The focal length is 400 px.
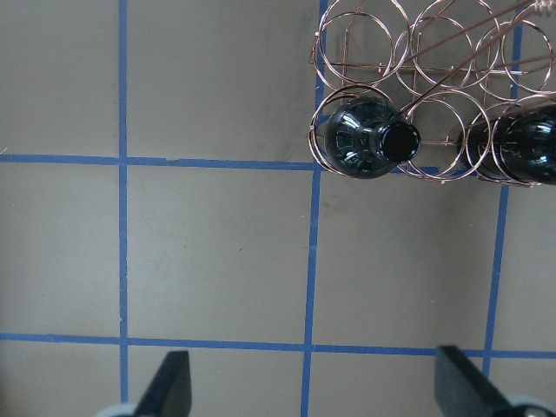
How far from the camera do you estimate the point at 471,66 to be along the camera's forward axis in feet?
1.58

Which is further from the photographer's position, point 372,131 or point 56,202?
point 56,202

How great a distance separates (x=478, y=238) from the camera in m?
0.52

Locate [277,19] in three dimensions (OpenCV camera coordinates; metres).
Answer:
(-0.007, -0.225, 0.484)

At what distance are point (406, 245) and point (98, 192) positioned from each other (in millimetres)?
399

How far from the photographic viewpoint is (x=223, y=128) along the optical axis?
19.71 inches

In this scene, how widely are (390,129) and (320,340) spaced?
365 millimetres

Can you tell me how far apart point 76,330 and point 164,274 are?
0.476ft

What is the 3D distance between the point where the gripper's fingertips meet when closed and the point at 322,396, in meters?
0.43

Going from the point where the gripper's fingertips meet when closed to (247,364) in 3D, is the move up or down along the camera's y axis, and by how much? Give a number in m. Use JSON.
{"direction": "down", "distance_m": 0.153}

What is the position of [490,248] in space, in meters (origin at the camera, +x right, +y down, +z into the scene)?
(0.267, 0.054, 0.516)

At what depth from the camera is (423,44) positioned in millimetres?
488

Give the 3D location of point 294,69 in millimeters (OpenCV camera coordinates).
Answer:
(14, -167, 491)

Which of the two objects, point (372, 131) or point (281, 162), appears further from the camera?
point (281, 162)

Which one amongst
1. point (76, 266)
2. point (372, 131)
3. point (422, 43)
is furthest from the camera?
point (76, 266)

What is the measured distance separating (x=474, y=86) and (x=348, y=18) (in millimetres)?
175

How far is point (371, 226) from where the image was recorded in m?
0.51

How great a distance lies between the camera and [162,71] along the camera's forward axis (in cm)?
49.3

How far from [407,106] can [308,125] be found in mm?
119

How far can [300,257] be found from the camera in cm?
52.0

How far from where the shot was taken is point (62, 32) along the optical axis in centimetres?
48.8

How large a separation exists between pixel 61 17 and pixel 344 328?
1.733 feet

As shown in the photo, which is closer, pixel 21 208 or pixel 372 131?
pixel 372 131

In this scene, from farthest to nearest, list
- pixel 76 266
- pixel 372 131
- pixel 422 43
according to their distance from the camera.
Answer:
pixel 76 266
pixel 422 43
pixel 372 131

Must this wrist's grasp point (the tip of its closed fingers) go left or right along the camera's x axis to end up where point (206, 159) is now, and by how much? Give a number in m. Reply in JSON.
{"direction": "left", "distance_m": 0.108}

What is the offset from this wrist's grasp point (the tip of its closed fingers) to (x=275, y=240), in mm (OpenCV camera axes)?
(-20, -16, 358)

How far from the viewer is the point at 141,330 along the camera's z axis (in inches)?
21.02
